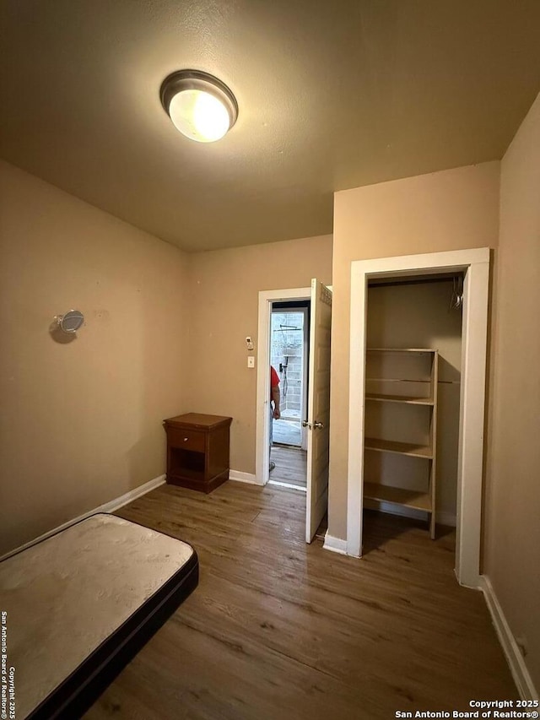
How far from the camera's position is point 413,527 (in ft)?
7.41

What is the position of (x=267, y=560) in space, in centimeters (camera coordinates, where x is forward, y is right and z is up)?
(186, -2, -139)

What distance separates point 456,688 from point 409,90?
103 inches

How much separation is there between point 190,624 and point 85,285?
2.39 metres

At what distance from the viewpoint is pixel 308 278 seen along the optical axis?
2.73 metres

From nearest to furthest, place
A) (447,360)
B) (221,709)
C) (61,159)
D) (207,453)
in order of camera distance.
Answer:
(221,709) → (61,159) → (447,360) → (207,453)

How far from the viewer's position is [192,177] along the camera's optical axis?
181 centimetres

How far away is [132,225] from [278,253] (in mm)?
1428

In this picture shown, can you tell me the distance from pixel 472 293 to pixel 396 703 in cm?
202

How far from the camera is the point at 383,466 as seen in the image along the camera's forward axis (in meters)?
2.52

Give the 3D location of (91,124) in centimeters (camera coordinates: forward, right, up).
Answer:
(140, -93, 122)

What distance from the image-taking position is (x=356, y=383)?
1.88m

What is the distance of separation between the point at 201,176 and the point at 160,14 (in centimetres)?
86

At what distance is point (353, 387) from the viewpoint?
1892 millimetres

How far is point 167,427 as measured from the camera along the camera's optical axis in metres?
2.94

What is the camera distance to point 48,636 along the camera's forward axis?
1.17 metres

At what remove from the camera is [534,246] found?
122 centimetres

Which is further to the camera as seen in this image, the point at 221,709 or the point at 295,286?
the point at 295,286

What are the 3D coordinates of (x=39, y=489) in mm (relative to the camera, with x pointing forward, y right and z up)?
(1912, -1642, -925)

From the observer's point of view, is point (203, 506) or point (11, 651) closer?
point (11, 651)

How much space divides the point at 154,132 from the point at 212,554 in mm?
2633

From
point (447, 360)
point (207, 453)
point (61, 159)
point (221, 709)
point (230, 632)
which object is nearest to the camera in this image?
point (221, 709)

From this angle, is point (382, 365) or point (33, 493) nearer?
point (33, 493)
